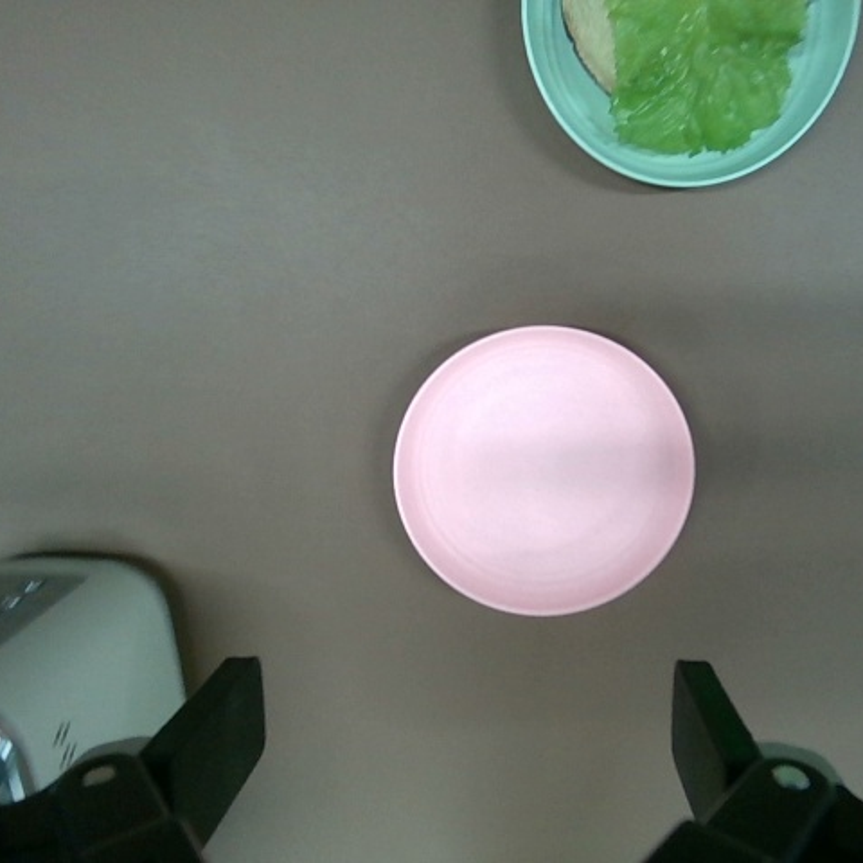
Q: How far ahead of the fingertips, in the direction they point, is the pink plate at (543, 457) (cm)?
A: ~32.3cm
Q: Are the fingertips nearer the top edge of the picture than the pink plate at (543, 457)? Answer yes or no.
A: No
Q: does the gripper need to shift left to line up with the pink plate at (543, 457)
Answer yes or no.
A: No
